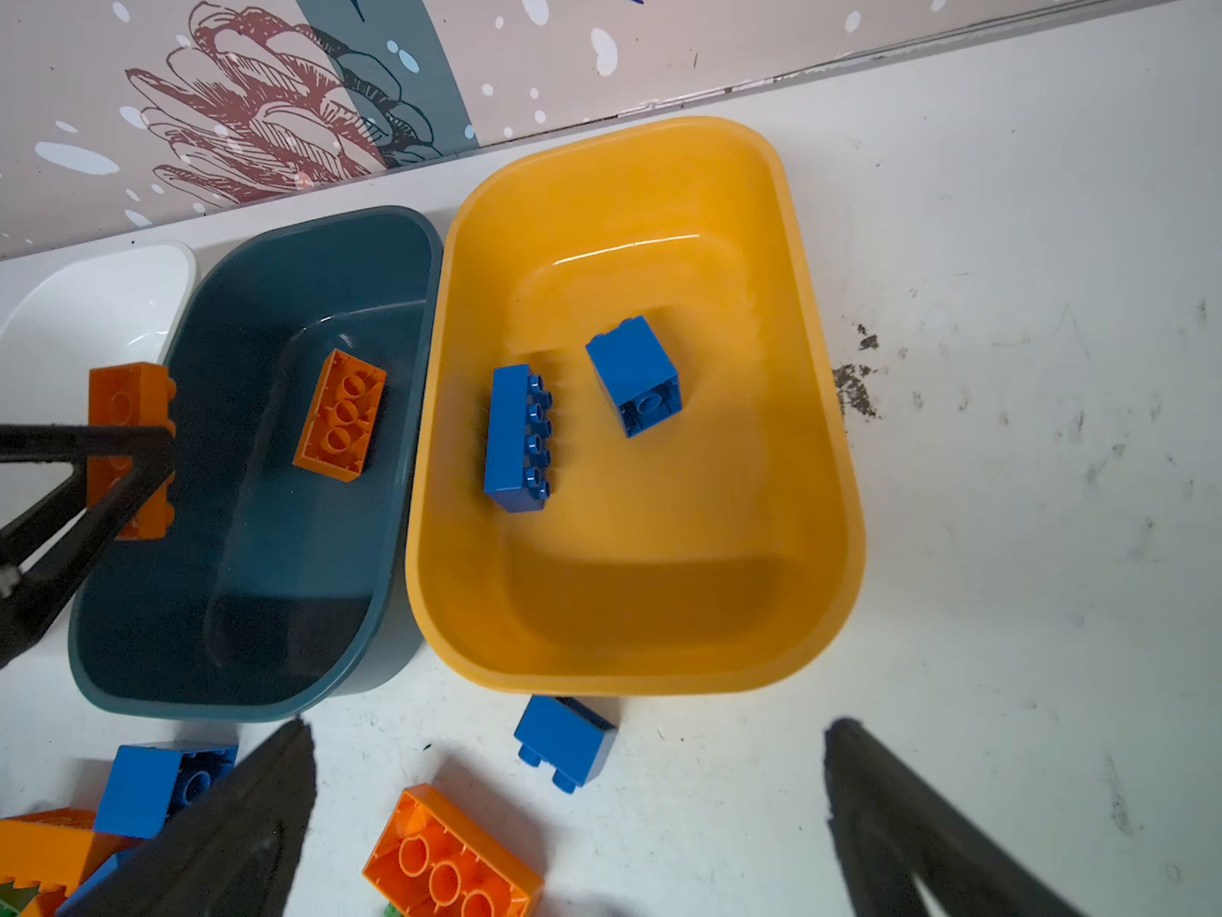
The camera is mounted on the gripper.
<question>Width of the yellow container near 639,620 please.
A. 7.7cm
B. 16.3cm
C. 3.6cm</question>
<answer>B. 16.3cm</answer>
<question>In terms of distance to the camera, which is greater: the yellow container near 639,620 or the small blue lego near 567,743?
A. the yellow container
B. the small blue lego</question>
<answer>A. the yellow container</answer>
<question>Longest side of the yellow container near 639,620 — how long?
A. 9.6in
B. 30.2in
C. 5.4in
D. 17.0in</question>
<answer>A. 9.6in</answer>
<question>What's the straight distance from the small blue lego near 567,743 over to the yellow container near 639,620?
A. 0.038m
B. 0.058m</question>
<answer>B. 0.058m</answer>
